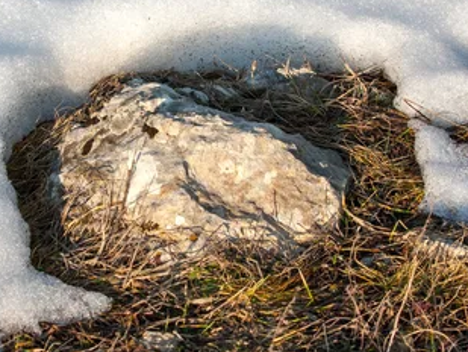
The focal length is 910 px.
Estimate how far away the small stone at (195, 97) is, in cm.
261.7
